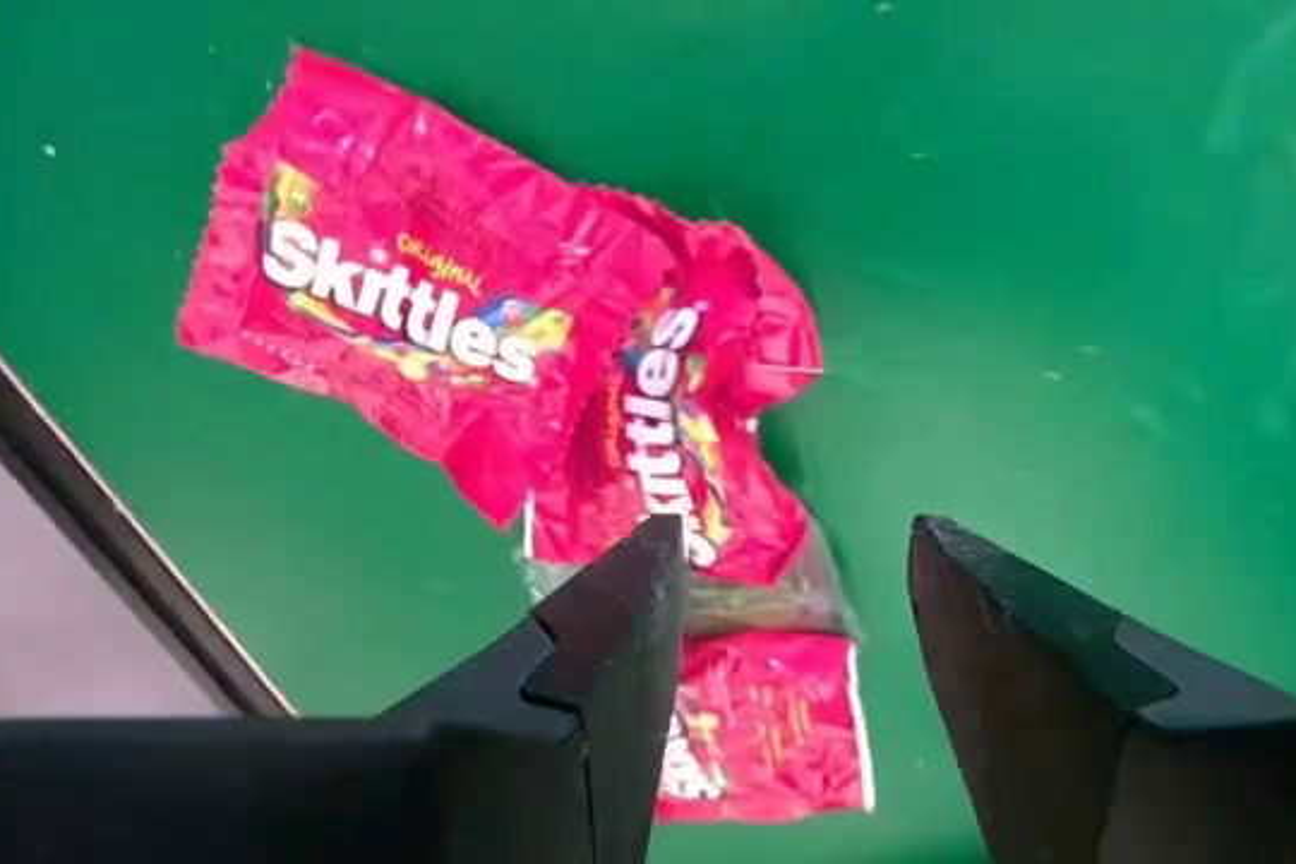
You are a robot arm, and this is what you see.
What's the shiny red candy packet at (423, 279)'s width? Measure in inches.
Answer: 3.3in.
